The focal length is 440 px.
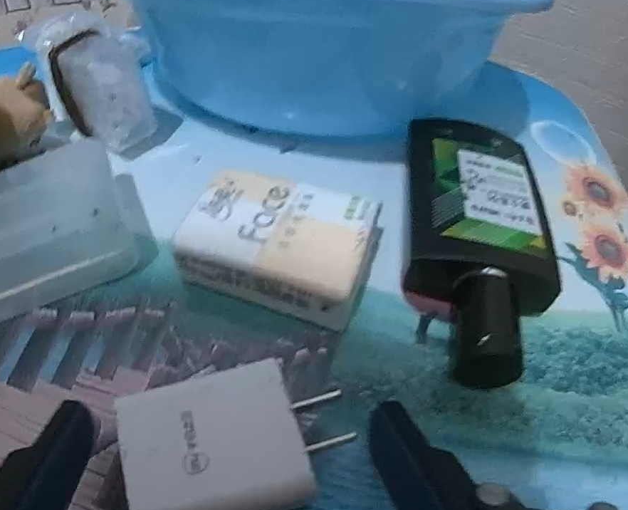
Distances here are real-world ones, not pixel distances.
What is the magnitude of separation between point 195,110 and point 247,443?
193mm

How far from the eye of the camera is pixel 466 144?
0.604ft

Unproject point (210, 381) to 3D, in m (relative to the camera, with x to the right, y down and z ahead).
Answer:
(-0.026, 0.032, 0.105)

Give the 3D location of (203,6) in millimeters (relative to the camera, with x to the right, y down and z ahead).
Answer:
(-36, -91, 137)

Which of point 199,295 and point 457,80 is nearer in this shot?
point 199,295

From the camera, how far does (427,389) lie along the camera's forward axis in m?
0.135

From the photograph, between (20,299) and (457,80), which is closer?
(20,299)

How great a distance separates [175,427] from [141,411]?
0.033 ft

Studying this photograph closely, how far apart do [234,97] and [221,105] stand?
1.3 cm

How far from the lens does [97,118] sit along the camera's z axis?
0.192 m

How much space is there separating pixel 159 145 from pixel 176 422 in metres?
0.157

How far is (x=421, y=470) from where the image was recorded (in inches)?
3.17

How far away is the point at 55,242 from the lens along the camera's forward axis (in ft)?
0.419

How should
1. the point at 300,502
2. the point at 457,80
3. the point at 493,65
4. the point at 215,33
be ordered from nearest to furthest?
the point at 300,502 → the point at 215,33 → the point at 457,80 → the point at 493,65

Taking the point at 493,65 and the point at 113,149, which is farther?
the point at 493,65

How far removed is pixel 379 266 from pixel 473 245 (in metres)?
0.038

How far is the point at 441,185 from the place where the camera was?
166 millimetres

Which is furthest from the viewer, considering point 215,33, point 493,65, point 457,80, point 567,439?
point 493,65

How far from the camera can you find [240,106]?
191 mm

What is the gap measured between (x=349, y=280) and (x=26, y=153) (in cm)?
17.0

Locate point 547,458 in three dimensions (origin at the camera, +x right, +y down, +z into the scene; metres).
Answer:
(0.082, 0.064, 0.120)

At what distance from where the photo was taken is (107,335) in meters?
0.139

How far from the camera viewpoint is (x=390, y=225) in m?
0.181
